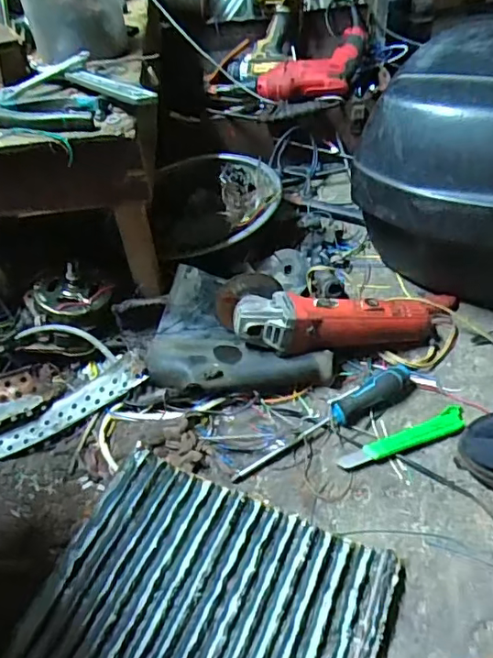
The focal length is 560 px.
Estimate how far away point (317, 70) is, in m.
1.067
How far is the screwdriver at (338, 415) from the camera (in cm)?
67.5
